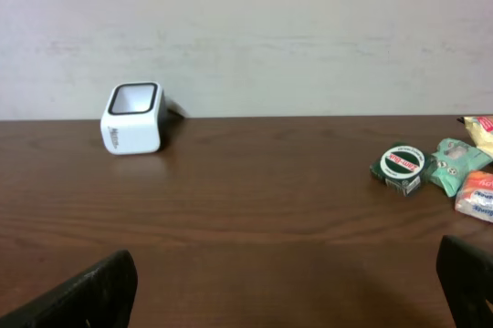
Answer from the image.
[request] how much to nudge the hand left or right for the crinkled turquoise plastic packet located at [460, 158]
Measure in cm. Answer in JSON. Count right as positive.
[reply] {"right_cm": 25.2}
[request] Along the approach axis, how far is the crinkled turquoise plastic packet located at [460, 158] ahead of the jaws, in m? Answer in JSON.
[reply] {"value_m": 0.306}
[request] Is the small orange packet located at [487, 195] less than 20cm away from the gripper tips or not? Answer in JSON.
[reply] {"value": false}
